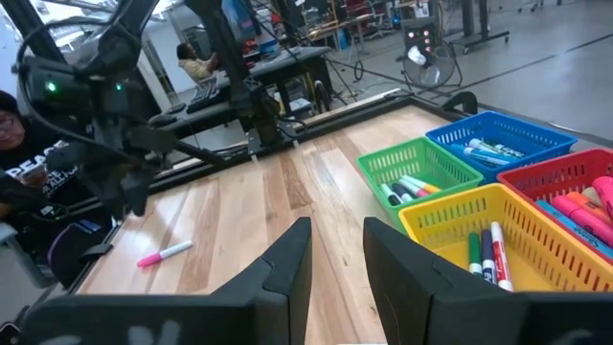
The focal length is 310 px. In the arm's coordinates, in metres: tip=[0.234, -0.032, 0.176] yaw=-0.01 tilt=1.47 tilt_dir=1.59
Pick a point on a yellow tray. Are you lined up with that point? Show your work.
Yellow tray: at (554, 264)
Where the gripper would land, going straight down: below the picture
Error right in the picture ~ 0.165 m
Error up in the picture ~ 0.113 m
Picture right, in the arm's axes = (cos(yaw), sin(yaw)) = (cos(-0.01), sin(-0.01)) = (1.000, -0.010)
Picture up, in the arm's axes = (-sin(yaw), cos(yaw)) = (0.010, 1.000)
Move = error right * picture right + error up * picture up = 0.165 * (1.000, -0.010) + 0.113 * (0.010, 1.000) = (0.166, 0.111) m
Goal = tip + move = (0.234, -0.032) + (0.166, 0.111) = (0.400, 0.079) m
Length of the move = sqrt(0.166**2 + 0.111**2) = 0.200 m
Lined up (within 0.02 m)? 0.200 >= 0.02, so no
